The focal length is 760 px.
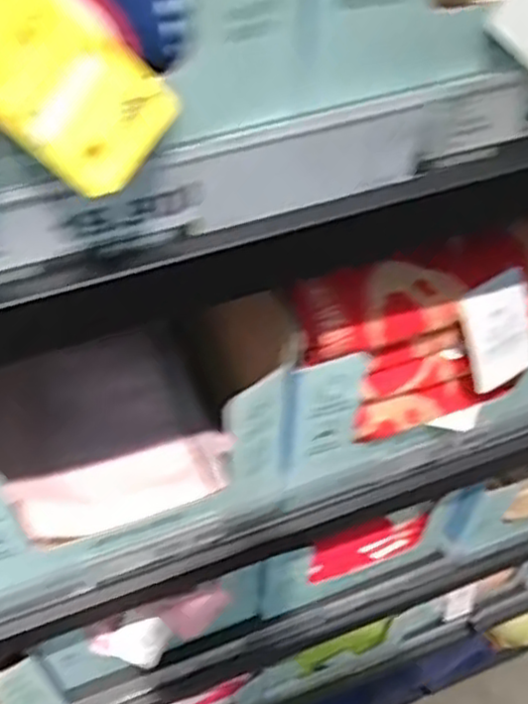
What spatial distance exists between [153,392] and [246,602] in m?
0.310

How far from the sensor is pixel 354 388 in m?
0.429

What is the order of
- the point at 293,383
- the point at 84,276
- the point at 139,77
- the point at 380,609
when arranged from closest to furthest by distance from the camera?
the point at 139,77 → the point at 84,276 → the point at 293,383 → the point at 380,609

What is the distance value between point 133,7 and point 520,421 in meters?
0.413

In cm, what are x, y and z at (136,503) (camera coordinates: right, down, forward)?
(-7.8, 9.3, 45.8)

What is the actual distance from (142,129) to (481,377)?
291 millimetres

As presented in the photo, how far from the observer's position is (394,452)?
511mm

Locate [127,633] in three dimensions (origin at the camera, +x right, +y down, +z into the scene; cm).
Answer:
(-11.9, 24.6, 64.3)

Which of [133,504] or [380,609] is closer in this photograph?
[133,504]

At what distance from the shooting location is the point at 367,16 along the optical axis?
0.264 meters

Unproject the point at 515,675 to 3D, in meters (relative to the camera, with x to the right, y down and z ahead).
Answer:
(0.457, 0.588, 1.344)

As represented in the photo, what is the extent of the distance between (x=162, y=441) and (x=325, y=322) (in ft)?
0.523

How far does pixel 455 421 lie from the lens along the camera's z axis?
0.494 m

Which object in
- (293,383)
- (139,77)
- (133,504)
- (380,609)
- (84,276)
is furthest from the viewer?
(380,609)

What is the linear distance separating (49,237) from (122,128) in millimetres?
53

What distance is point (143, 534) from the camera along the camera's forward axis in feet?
1.526

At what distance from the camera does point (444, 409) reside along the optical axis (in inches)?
19.45

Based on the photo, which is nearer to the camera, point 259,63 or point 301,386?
point 259,63

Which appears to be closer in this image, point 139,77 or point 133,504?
point 139,77

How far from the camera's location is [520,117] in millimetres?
317

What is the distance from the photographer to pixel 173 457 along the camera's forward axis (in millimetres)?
484

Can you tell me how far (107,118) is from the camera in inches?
9.16

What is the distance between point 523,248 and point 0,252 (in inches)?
11.89
